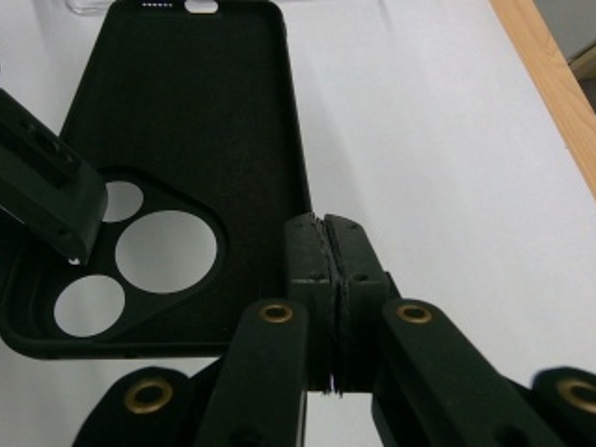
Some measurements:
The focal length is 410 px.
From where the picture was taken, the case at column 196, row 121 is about 0.13 m away.
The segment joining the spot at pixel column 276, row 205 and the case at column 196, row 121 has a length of 0.04 m.
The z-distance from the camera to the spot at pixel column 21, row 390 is 0.19 m.
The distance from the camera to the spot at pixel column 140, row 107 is 0.13 m.
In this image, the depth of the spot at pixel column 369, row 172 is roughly 0.29 m.
